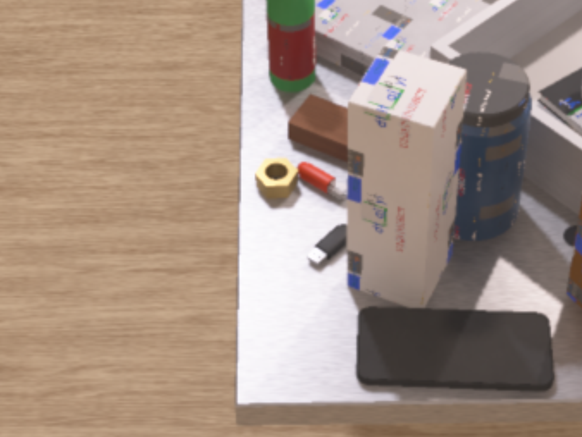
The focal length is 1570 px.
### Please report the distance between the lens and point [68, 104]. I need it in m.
Estimated at 2.39m.

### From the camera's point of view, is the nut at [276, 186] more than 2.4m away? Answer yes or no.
no

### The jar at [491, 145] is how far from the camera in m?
Close to 1.23m.

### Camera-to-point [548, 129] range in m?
It's 1.30m away.

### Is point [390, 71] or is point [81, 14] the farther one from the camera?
The farther one is point [81, 14].

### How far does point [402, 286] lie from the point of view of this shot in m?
Estimated at 1.26m.

